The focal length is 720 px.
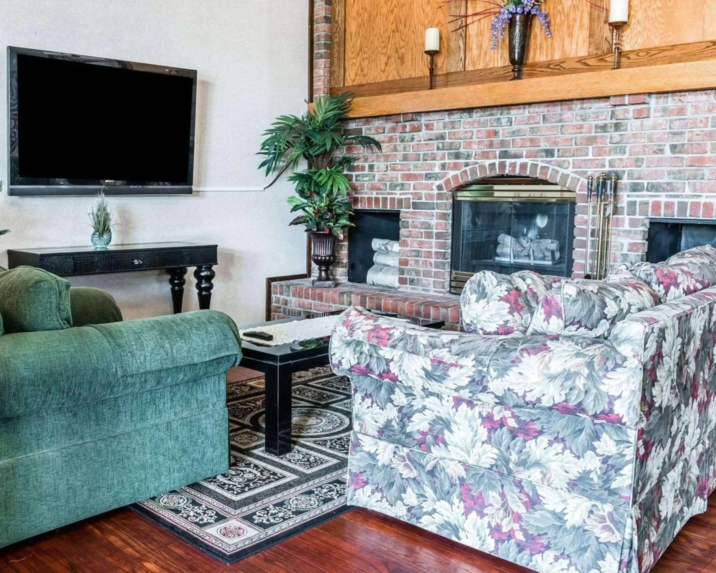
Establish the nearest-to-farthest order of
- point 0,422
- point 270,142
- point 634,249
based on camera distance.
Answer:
point 0,422 < point 634,249 < point 270,142

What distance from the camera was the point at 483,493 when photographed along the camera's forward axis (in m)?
2.16

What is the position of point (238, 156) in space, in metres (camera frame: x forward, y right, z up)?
(5.35, -0.89, 0.97)

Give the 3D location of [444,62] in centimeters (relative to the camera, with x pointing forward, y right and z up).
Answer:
(503, 61, 157)

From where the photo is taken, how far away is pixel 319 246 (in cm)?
539

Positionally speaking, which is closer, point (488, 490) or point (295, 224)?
point (488, 490)

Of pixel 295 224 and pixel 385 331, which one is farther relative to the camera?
pixel 295 224

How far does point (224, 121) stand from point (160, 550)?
3629 mm

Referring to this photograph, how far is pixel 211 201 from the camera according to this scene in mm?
5219

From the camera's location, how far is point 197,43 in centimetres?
500

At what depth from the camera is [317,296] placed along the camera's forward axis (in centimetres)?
538

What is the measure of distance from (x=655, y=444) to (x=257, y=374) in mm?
2841

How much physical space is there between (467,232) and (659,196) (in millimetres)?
1380

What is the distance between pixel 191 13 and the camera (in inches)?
195

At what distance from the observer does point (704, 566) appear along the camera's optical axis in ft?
7.15

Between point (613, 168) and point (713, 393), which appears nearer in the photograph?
point (713, 393)

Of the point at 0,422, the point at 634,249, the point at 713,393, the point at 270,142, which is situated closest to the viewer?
the point at 0,422

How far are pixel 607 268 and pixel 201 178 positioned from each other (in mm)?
2820

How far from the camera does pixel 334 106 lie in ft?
17.3

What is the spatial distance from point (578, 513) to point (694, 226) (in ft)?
9.12

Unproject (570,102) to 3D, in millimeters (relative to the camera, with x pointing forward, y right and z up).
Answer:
(4348, 1285, 1115)

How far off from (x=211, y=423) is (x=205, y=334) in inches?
14.5

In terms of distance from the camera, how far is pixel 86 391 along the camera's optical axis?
87.4 inches
